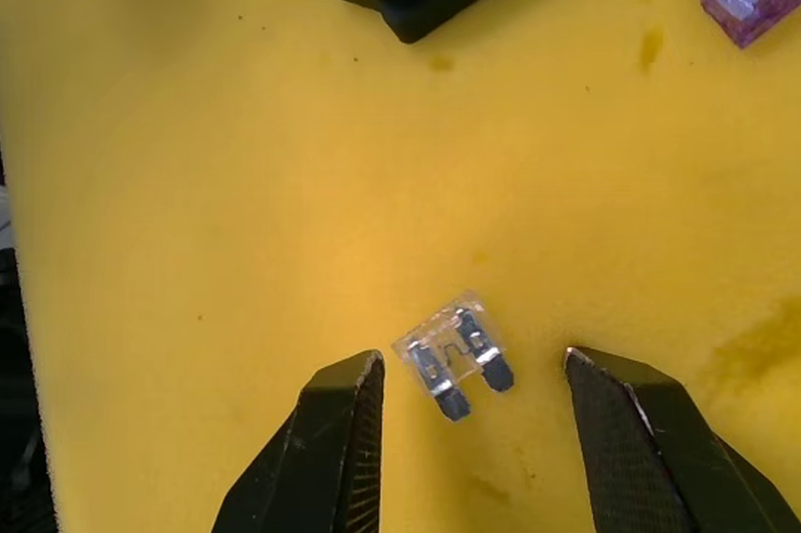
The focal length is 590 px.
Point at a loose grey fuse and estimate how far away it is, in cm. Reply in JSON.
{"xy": [458, 360], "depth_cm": 10.7}
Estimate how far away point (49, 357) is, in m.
0.168
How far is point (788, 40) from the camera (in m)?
0.092
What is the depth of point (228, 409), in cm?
13.3
